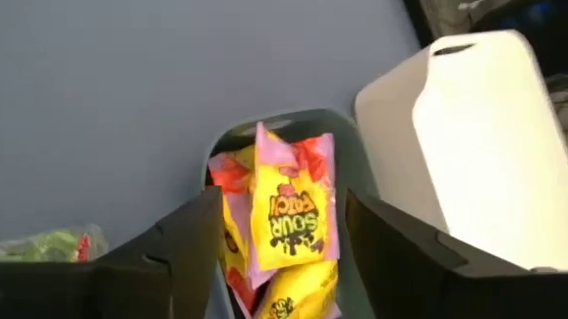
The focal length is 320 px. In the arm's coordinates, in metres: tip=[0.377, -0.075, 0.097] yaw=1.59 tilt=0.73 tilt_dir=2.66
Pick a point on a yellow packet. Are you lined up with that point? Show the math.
Yellow packet: at (300, 297)
Where the gripper would land if lowered vertically: (231, 208)
Error right in the image: about 0.044 m
Error up in the image: about -0.047 m
Image right, in the arm's axes = (cos(yaw), sin(yaw)) = (cos(1.59), sin(1.59)) = (-0.019, 1.000)
Image up, in the arm's axes = (-sin(yaw), cos(yaw)) = (-1.000, -0.019)
Move = error right * image right + error up * image up = 0.044 * (-0.019, 1.000) + (-0.047) * (-1.000, -0.019) = (0.046, 0.045) m
Goal = tip + move = (0.377, -0.075) + (0.046, 0.045) = (0.423, -0.030) m
Length of the move = sqrt(0.046^2 + 0.045^2) = 0.064 m
Lined up (within 0.02 m)? 0.064 >= 0.02, so no
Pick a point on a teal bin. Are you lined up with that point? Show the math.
Teal bin: at (296, 126)
Where the gripper would land if lowered vertically: (231, 208)
Error right in the image: about 0.038 m
Error up in the image: about 0.049 m
Image right, in the arm's axes = (cos(yaw), sin(yaw)) = (cos(1.59), sin(1.59)) = (-0.019, 1.000)
Image up, in the arm's axes = (-sin(yaw), cos(yaw)) = (-1.000, -0.019)
Move = error right * image right + error up * image up = 0.038 * (-0.019, 1.000) + 0.049 * (-1.000, -0.019) = (-0.050, 0.037) m
Goal = tip + move = (0.377, -0.075) + (-0.050, 0.037) = (0.327, -0.038) m
Length of the move = sqrt((-0.050)^2 + 0.037^2) = 0.062 m
Lined up (within 0.02 m)? 0.062 >= 0.02, so no
